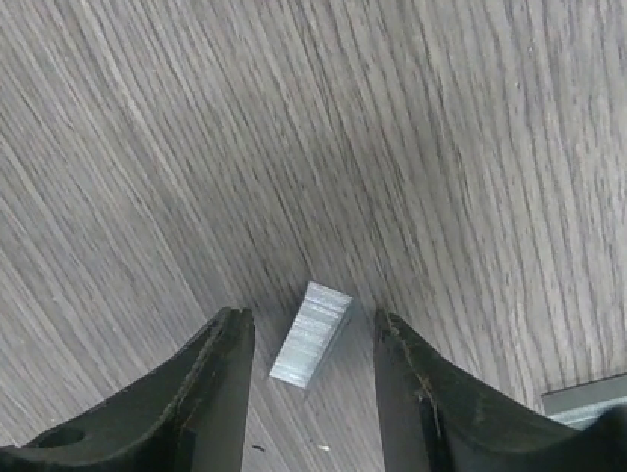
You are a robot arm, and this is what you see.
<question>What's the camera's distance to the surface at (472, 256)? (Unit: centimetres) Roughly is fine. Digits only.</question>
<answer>14</answer>
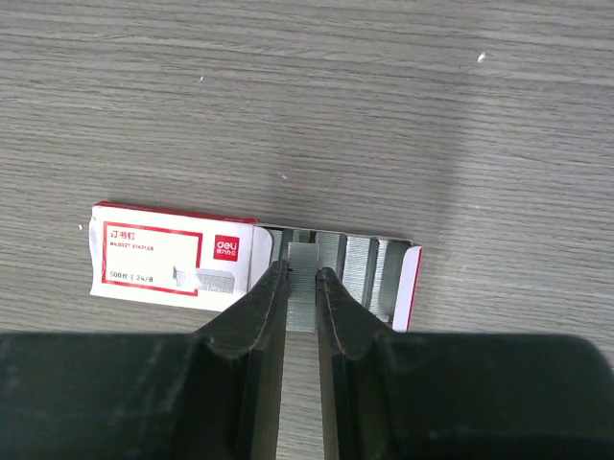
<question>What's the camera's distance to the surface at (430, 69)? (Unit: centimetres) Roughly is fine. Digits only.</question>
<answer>15</answer>
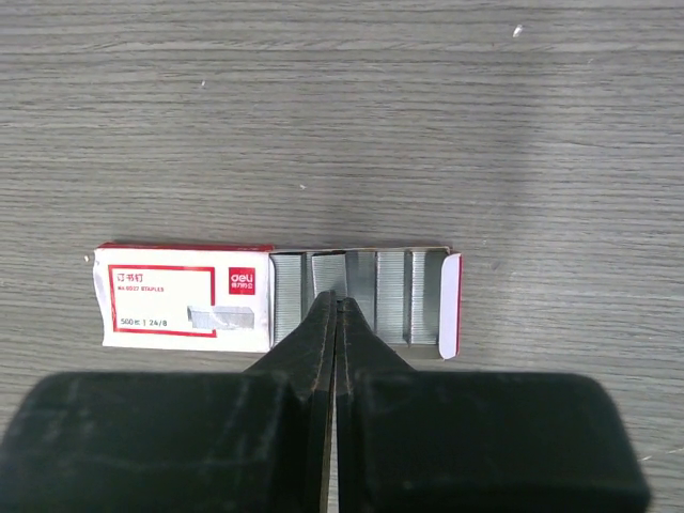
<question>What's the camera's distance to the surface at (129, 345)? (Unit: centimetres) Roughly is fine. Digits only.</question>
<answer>16</answer>
